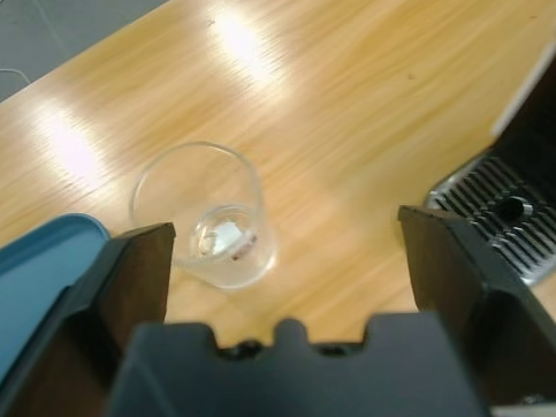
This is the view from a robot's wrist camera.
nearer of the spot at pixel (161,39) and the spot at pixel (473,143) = the spot at pixel (473,143)
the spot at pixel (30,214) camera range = 11.7 inches
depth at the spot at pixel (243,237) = 6.9 inches
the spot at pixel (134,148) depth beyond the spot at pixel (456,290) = 8.8 inches
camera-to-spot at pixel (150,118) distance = 12.7 inches
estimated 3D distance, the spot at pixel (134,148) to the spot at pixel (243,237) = 7.3 inches
